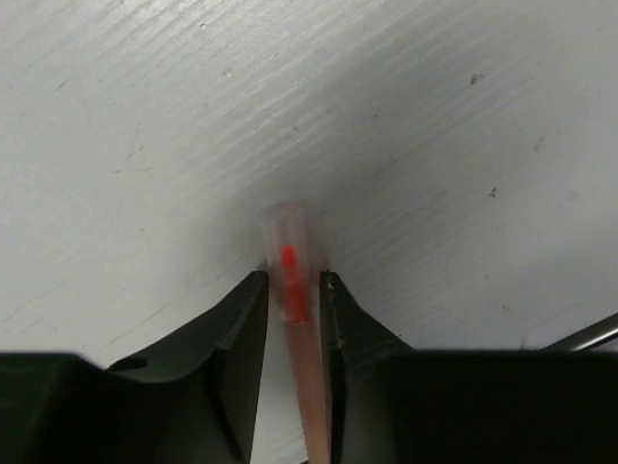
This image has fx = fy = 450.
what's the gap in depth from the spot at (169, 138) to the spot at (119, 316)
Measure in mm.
27

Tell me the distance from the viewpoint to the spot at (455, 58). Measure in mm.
121

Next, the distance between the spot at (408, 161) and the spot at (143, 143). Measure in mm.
78

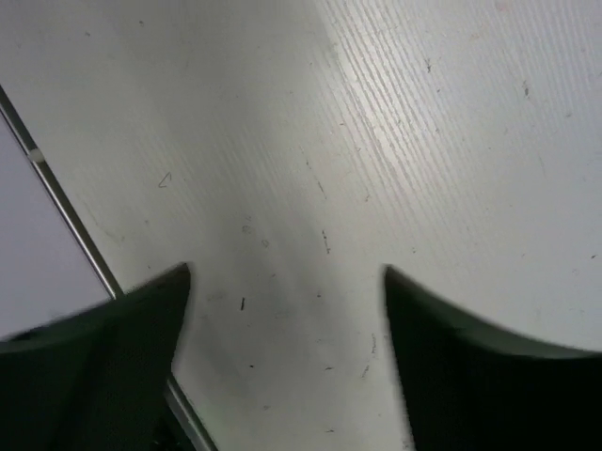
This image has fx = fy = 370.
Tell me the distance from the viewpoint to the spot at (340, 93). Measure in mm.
227

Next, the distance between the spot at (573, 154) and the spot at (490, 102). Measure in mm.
62

